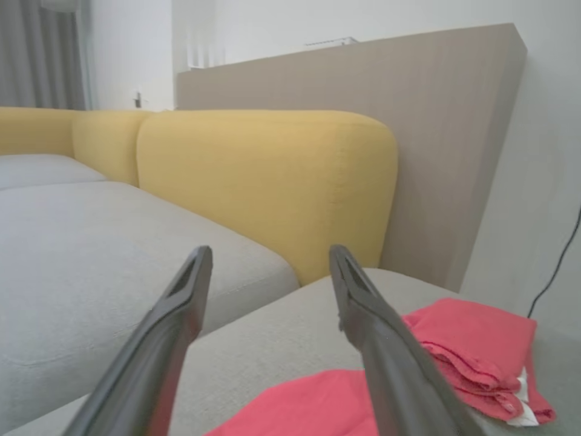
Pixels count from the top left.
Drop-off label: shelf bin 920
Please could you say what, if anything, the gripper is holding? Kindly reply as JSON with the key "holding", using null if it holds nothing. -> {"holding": null}
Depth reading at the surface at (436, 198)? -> 0.818 metres.
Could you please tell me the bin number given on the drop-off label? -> Bin 920
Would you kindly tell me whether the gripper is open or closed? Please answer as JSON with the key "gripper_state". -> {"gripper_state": "open"}
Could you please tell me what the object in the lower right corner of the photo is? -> It is a folded piece of red fabric.
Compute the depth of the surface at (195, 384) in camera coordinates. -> 0.284 metres.
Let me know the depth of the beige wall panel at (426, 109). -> 0.806 metres.
